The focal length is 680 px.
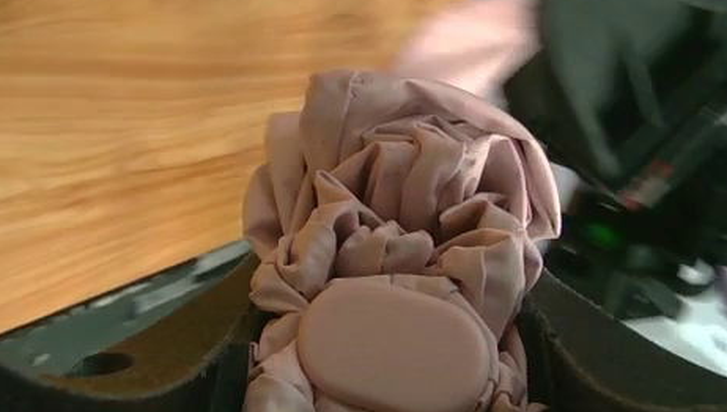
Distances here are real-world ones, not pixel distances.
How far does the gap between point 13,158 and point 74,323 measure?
10.7 cm

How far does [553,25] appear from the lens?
0.510 feet

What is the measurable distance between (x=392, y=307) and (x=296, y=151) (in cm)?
4.1

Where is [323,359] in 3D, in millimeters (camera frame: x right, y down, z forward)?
(-5, 19, 86)

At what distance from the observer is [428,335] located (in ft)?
0.288

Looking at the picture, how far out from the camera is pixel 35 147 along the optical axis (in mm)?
292

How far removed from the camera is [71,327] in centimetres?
35.7

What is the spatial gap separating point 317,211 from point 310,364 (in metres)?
0.028

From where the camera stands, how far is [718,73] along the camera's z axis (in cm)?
20.9

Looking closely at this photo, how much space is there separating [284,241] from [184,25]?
10.41 inches

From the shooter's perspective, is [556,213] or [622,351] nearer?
[622,351]

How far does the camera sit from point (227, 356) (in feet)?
0.258

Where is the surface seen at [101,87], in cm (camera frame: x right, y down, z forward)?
(-11.8, -5.4, 31.0)

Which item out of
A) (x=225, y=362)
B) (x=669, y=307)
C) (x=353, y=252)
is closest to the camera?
(x=225, y=362)

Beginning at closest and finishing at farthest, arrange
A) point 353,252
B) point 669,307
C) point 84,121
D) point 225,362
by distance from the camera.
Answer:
point 225,362, point 353,252, point 84,121, point 669,307

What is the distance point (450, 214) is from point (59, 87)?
23.6cm

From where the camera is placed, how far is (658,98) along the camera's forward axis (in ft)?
0.669

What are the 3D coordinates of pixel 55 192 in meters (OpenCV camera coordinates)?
(-0.138, -0.007, 0.313)

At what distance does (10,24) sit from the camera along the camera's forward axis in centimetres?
25.7

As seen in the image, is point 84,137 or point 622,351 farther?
point 84,137

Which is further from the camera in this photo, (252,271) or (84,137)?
(84,137)

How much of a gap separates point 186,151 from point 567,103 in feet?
0.834

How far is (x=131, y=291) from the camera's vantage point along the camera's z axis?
15.38 inches
